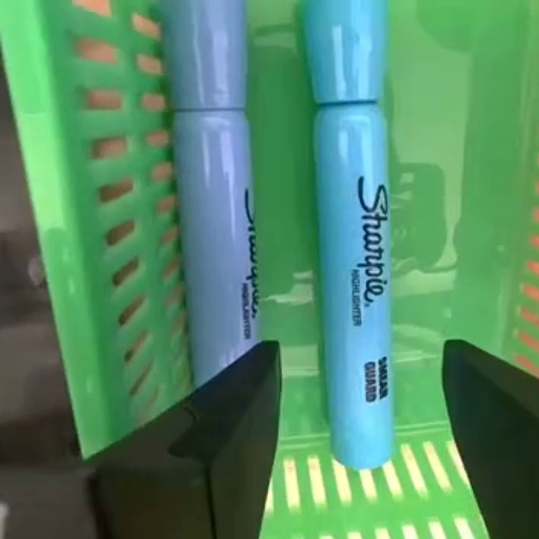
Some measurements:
how much further does the gripper need to advance to be level with the blue marker located at <356, 158>

Something like 1.0 cm.

How far must the arm move sideways so the gripper is aligned with the blue marker located at <356, 158>?

From here, 0.3 cm to the left.

Seen from my wrist camera, is the blue marker located at <356, 158> above or below my line, and how far?

4.4 cm up.

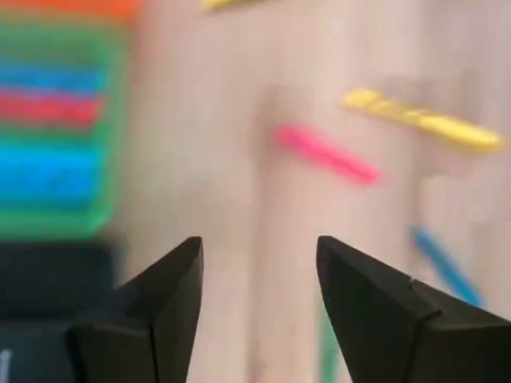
how much further does the gripper need to advance to be level with the pink marker located at <296, 136>

Something like 16.3 cm.

How far must the arm move sideways so the gripper is aligned with the pink marker located at <296, 136>?

From here, 3.8 cm to the right.

Seen from my wrist camera, is the pink marker located at <296, 136> above or below my line, and how far?

0.8 cm up.

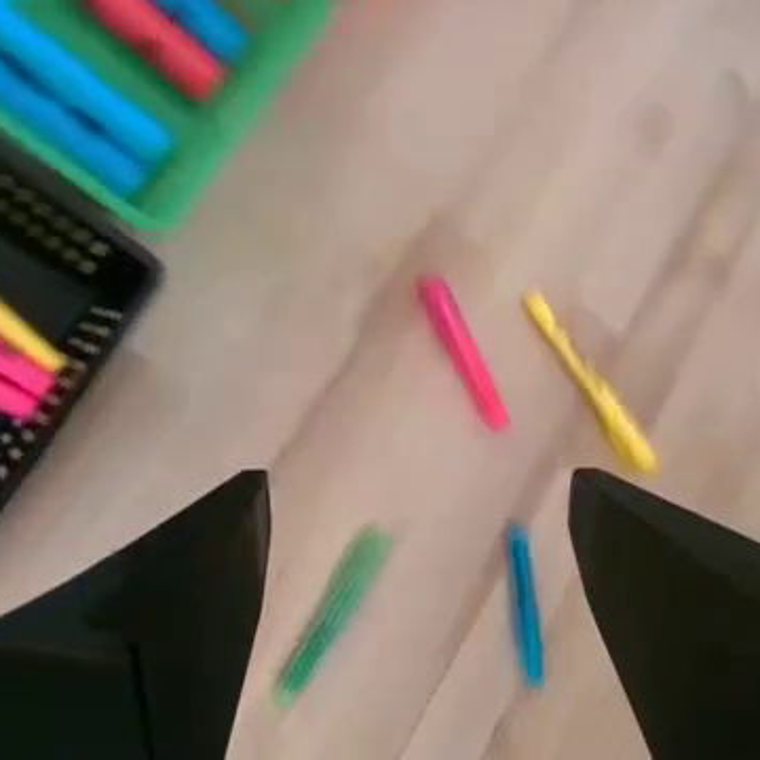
how much further does the gripper need to advance to be level with the yellow marker located at <628, 442>

Something like 25.3 cm.

How far must the arm move sideways so the gripper is aligned with the blue marker located at <520, 549>?

From here, 7.0 cm to the right.

Seen from my wrist camera, is the blue marker located at <520, 549> above or below my line, and how far?

14.5 cm down.

